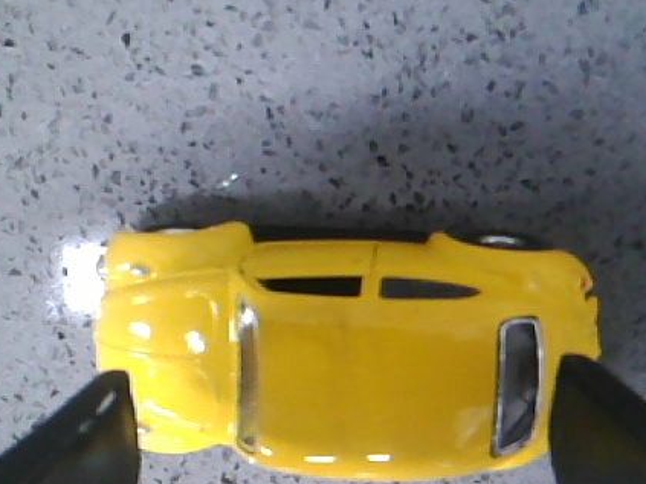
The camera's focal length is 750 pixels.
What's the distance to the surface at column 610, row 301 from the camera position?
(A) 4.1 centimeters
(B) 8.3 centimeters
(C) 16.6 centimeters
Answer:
(C) 16.6 centimeters
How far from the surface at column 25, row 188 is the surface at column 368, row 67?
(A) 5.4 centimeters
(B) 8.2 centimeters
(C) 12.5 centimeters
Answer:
(B) 8.2 centimeters
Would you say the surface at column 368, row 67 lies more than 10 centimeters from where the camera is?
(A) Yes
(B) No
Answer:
(A) Yes
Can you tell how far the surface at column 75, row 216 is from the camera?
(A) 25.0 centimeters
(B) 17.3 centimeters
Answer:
(B) 17.3 centimeters
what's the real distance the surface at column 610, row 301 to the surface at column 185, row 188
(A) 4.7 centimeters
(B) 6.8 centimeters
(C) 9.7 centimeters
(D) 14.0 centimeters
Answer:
(C) 9.7 centimeters
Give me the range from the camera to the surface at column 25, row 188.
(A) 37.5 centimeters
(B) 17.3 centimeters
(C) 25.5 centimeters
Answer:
(B) 17.3 centimeters
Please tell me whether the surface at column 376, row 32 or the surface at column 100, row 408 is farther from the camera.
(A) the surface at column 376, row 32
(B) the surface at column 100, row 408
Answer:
(A) the surface at column 376, row 32
